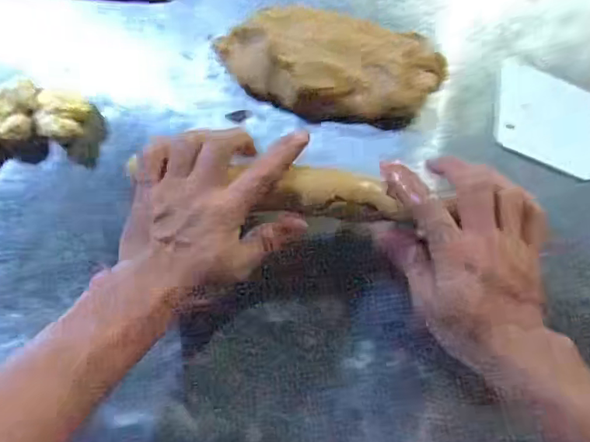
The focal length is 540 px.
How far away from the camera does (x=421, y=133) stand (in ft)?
1.562

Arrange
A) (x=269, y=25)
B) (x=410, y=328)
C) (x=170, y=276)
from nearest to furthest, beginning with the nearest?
1. (x=170, y=276)
2. (x=410, y=328)
3. (x=269, y=25)

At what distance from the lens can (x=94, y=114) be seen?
0.474 metres

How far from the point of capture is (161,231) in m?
0.387

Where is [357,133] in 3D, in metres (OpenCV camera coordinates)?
(0.054, -0.076, 0.474)

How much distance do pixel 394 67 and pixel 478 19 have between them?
0.110 meters

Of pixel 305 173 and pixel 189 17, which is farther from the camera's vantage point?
pixel 189 17

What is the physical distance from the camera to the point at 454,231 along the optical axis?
395mm

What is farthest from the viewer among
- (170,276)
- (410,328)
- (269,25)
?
(269,25)

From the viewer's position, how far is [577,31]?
50.0 cm

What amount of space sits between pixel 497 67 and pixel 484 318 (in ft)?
0.775

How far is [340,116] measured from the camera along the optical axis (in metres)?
0.470

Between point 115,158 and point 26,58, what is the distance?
0.434 feet

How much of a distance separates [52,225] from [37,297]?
0.211ft

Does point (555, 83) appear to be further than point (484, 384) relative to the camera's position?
Yes

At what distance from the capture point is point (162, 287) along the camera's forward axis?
1.220 ft

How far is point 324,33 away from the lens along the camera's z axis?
45.8cm

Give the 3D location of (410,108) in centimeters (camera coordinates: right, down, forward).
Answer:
(9.9, -9.6, 46.7)

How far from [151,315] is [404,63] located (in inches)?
11.31

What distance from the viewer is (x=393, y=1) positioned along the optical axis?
1.673ft

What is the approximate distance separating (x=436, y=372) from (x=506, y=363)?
5.2cm

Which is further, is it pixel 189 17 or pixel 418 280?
pixel 189 17

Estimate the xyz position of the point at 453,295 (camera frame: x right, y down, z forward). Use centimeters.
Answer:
(11.5, 5.4, 39.8)
